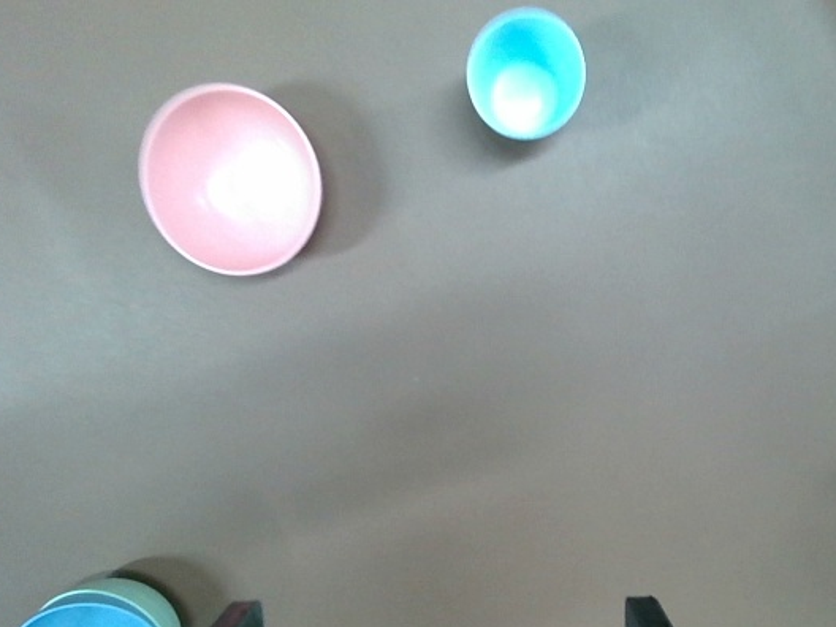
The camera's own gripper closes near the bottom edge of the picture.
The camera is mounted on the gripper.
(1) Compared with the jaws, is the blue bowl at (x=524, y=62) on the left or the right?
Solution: right
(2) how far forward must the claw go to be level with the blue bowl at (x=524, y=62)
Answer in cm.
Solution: 32.8
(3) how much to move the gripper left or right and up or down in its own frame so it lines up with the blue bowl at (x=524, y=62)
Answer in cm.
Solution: right 4.1 and up 26.5
